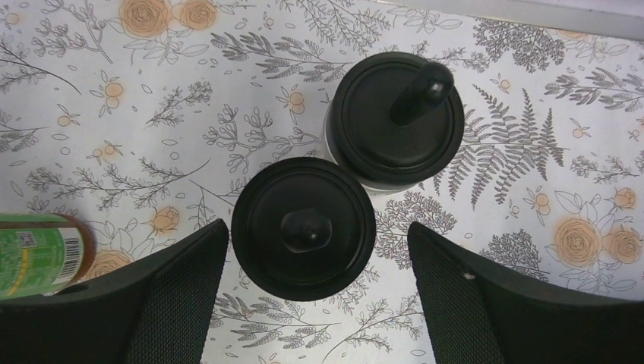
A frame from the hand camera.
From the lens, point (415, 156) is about 14.6 cm away.
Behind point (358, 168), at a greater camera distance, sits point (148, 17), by 10.8 cm.
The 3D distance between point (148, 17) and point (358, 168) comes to 22.5 cm.
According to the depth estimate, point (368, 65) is 14.7 cm from the camera.
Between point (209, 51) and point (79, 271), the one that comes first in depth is point (79, 271).
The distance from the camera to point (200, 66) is 25.2 cm.
